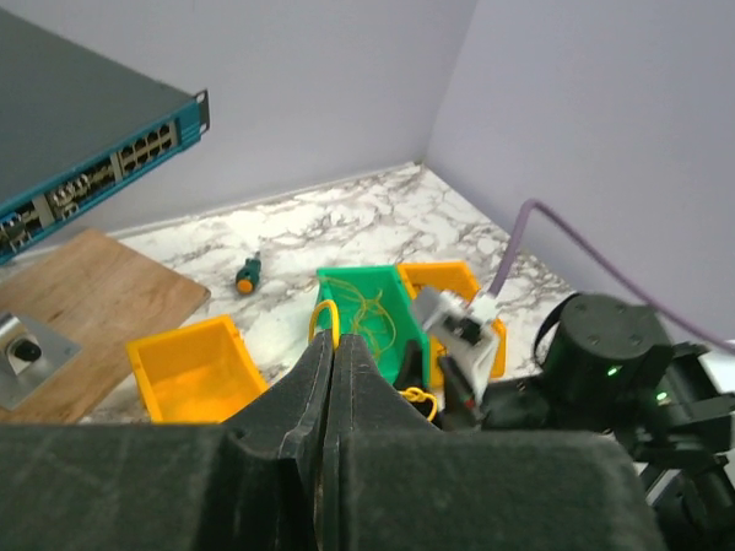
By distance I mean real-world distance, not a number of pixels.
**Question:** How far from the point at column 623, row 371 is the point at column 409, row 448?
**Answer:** About 322 mm.

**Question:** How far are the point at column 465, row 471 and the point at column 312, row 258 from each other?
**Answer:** About 779 mm.

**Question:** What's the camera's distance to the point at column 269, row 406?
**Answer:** About 86 mm.

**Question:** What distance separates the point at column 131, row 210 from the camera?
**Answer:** About 752 mm.

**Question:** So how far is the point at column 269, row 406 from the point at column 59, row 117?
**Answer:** About 402 mm.

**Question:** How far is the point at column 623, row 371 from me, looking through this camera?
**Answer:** About 306 mm.

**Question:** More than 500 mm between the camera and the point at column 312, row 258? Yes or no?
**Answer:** Yes.

